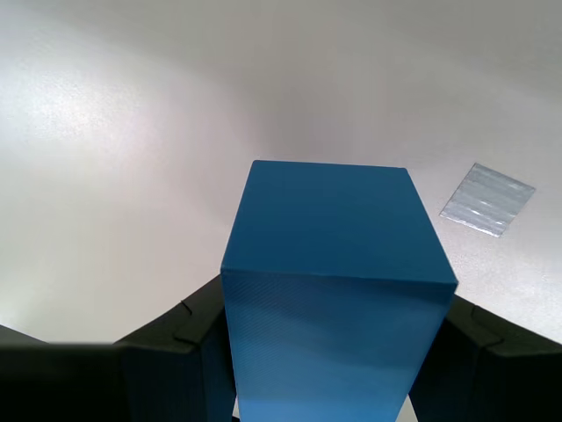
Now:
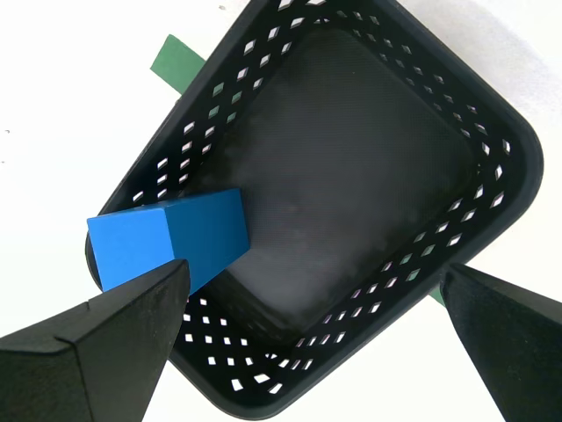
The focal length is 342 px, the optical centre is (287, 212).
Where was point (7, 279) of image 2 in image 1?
out of view
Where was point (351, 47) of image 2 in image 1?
out of view
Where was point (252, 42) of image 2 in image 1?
out of view
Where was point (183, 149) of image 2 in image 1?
out of view
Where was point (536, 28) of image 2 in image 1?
out of view
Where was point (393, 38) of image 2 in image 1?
out of view
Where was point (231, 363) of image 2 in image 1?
out of view
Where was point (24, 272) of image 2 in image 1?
out of view
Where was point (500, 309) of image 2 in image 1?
on the gripper
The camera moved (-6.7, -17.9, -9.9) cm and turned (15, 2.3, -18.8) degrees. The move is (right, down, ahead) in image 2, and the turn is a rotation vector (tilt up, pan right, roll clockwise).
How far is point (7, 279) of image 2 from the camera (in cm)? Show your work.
Match in image 1: out of view, so can't triangulate
Depth by eye ≈ 26.8 cm
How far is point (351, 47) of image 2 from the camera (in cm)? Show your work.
Match in image 1: out of view, so can't triangulate
Depth by eye ≈ 18.3 cm
